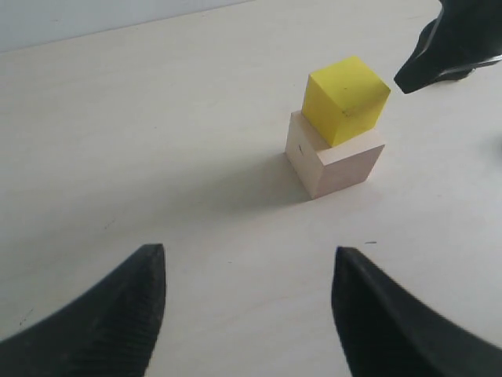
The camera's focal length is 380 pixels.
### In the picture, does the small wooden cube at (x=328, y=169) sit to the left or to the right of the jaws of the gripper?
right

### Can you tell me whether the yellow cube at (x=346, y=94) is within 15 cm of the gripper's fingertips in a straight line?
no

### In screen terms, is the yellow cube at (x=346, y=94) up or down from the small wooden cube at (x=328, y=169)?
up

